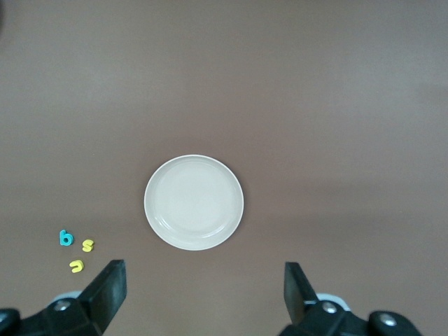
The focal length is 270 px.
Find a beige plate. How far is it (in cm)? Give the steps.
Location: (194, 203)
Edge pixels: (143, 202), (243, 202)
Span in pixels = 243 − 143 = 100 px
Physical span ≈ 19.9 cm
Depth = focal length × physical span ÷ span in pixels = 270 × 19.9 ÷ 100 = 53.7 cm
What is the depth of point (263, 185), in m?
0.56
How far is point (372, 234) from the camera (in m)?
0.57
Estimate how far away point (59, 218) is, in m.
0.57
